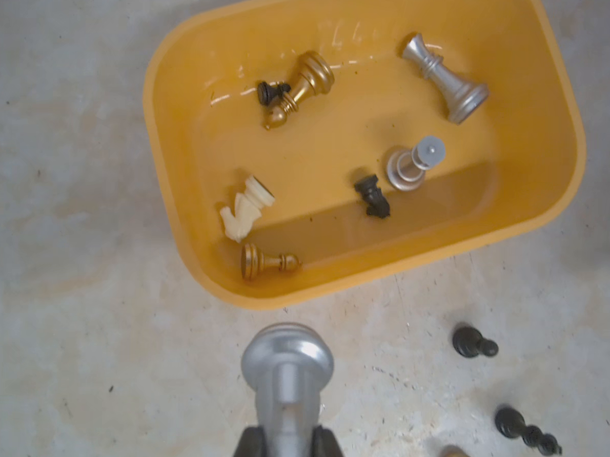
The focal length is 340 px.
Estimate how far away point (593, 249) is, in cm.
25.9
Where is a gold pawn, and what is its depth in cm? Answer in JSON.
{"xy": [257, 262], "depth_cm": 23.4}
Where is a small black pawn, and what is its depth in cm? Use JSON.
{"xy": [472, 345], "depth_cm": 23.9}
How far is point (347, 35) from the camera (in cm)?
24.2
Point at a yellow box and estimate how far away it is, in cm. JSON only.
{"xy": [503, 183], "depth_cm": 24.9}
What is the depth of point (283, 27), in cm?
21.9
